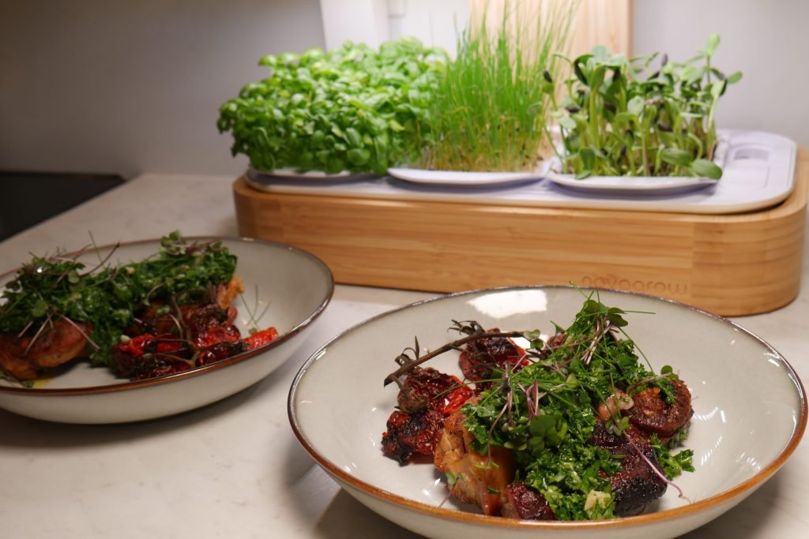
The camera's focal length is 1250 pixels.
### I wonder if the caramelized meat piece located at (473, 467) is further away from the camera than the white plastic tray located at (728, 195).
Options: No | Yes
No

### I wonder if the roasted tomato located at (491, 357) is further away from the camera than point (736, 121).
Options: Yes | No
No

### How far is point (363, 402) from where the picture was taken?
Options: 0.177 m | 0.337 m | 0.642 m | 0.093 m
0.642 m

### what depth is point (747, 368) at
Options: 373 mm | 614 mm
614 mm

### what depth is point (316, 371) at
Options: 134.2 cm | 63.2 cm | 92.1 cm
63.2 cm

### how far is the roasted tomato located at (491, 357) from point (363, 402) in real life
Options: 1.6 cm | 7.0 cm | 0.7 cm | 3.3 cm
7.0 cm

